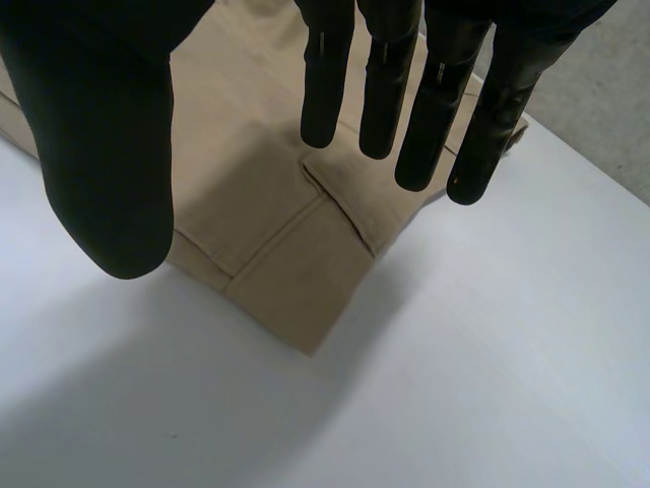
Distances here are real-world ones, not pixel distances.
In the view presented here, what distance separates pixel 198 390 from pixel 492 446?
4.82 inches

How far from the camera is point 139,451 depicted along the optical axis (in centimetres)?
10.9

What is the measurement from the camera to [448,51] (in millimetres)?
111

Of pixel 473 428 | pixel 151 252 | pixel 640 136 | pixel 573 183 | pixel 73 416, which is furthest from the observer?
pixel 640 136

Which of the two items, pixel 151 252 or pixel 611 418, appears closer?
pixel 151 252

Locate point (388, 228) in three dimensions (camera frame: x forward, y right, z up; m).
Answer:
(0.229, 0.038, 0.007)

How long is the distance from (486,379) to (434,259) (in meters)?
0.072

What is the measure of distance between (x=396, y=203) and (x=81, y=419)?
0.623ft

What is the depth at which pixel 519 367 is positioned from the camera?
0.672 feet

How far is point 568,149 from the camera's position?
59.3cm

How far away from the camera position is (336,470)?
0.130 meters

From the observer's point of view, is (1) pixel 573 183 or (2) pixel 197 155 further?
(1) pixel 573 183

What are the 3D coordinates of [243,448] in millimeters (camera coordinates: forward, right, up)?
(121, -24, -63)

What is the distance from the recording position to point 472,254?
256 mm

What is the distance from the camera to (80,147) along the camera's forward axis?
0.064 meters

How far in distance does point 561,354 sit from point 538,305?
1.30 inches

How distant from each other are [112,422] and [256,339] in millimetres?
53

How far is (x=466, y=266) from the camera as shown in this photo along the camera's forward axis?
24.3cm

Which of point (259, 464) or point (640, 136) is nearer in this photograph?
point (259, 464)

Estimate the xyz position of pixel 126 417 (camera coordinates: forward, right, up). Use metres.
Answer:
(0.113, -0.055, -0.050)

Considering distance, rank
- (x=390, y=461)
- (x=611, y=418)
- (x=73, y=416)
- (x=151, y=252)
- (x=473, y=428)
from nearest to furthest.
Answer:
1. (x=151, y=252)
2. (x=73, y=416)
3. (x=390, y=461)
4. (x=473, y=428)
5. (x=611, y=418)

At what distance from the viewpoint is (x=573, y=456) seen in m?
0.182

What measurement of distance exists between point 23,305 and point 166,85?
0.096m
